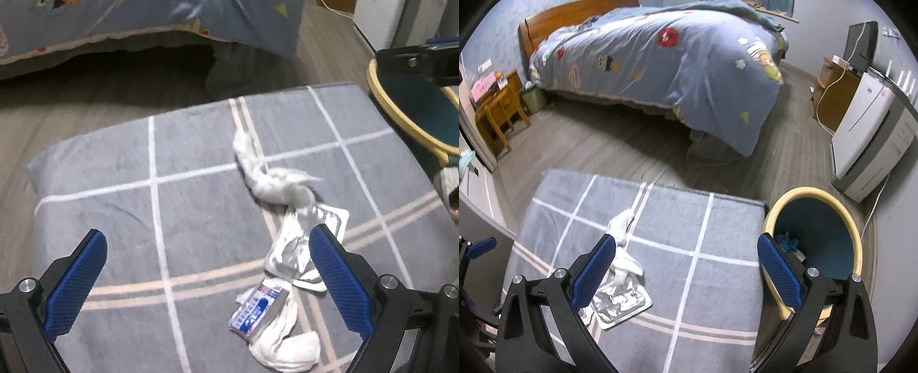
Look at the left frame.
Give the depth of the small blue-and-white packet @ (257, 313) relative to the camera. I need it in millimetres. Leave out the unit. 204
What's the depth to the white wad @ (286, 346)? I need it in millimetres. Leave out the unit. 194
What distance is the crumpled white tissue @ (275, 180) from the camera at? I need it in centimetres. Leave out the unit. 25.9
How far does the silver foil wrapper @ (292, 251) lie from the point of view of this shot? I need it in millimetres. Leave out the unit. 239
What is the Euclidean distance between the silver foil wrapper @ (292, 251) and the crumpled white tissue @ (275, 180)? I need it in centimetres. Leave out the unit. 7.3
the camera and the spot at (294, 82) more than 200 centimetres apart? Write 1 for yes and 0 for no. 0
